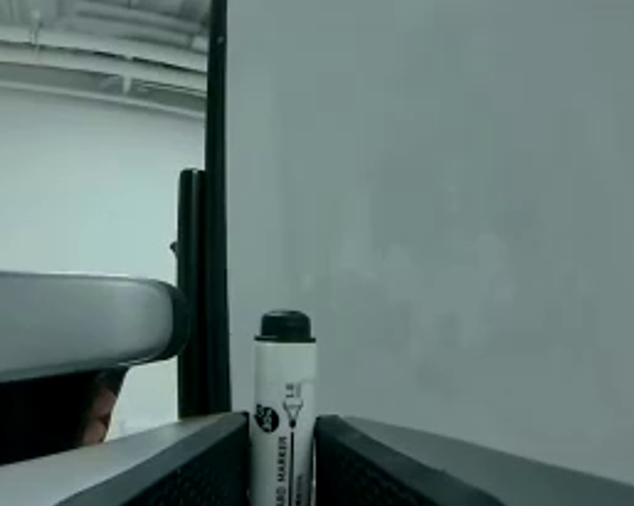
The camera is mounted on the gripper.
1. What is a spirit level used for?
A spirit level is used to check whether a surface is perfectly horizontal or vertical.
2. please estimate depth for the white marker near [282, 470]
Depth: 3.7 inches.
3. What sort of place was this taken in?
Indoors, with pipes along the ceiling
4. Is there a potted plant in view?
No, there is no potted plant in view.
5. Report the depth value at the surface at [593, 8].
5.1 inches from the camera.
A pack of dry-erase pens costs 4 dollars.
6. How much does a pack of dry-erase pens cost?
4 dollars
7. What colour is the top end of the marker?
The top end of the marker is black.
